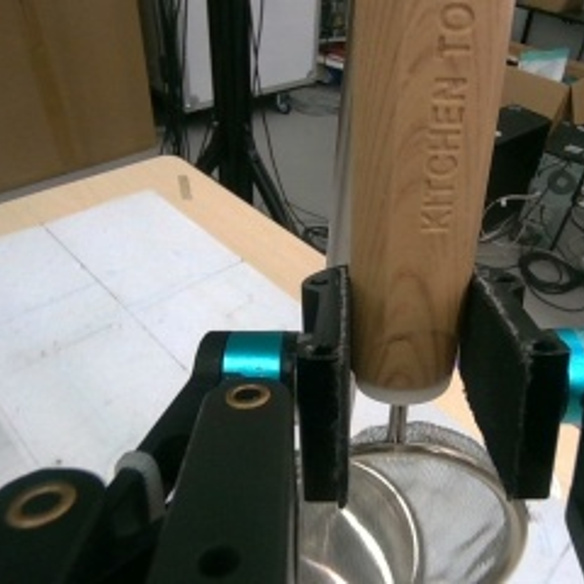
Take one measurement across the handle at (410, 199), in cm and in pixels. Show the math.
True size ≈ 2.2 cm
Endpoints: (352, 195), (481, 204)
Size in the image = sqrt((481 - 352)^2 + (204 - 195)^2) = 129 px
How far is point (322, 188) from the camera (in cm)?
198.2
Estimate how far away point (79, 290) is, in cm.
51.1
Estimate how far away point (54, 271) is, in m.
0.527
